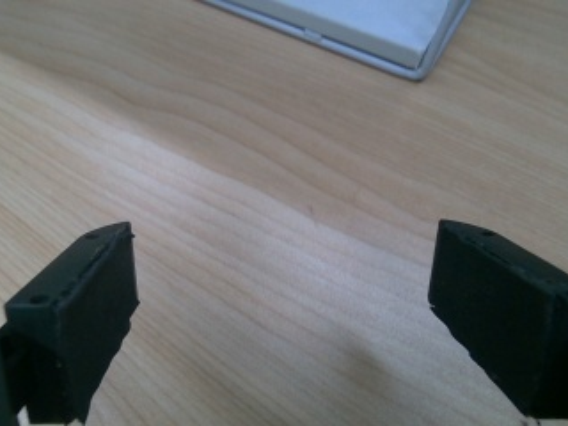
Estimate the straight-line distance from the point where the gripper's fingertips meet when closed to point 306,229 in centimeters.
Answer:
3.4

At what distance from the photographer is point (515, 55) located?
8.32 inches

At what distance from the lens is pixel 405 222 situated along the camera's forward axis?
151mm

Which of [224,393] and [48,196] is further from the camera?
[48,196]

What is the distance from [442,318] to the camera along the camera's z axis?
0.094 metres

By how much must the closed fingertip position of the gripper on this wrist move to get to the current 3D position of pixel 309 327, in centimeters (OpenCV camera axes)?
(0.9, 3.1, 1.4)

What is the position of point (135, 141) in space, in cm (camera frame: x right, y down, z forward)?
(-6.3, -3.1, 16.0)

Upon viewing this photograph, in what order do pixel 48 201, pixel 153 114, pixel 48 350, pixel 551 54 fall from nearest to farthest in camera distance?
pixel 48 350 → pixel 48 201 → pixel 153 114 → pixel 551 54

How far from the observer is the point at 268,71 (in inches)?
7.46

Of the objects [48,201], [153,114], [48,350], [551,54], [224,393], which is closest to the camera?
[48,350]

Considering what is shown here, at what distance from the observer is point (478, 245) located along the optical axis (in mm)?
83

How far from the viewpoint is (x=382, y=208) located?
0.153 metres

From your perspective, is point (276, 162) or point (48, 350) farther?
point (276, 162)

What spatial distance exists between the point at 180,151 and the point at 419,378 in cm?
12.0

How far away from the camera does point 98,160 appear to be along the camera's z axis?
0.153 metres

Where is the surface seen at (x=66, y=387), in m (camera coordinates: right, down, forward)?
(-0.036, 0.029, 0.060)

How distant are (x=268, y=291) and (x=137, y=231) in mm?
53

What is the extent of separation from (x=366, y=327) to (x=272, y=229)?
0.047m

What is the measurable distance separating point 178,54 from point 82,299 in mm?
160

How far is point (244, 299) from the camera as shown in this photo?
0.129 meters

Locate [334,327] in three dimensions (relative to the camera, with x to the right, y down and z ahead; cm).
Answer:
(1.6, 3.7, 12.7)

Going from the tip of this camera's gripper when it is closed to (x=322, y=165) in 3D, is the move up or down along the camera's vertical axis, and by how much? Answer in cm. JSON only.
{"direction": "up", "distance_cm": 2.6}

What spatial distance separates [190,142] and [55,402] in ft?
0.388

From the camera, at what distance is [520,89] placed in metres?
0.197

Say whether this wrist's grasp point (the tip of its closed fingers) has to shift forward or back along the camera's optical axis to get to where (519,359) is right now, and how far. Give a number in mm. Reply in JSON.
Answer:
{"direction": "back", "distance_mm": 40}

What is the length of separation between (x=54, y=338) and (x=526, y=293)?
80 mm

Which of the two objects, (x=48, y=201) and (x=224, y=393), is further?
(x=48, y=201)
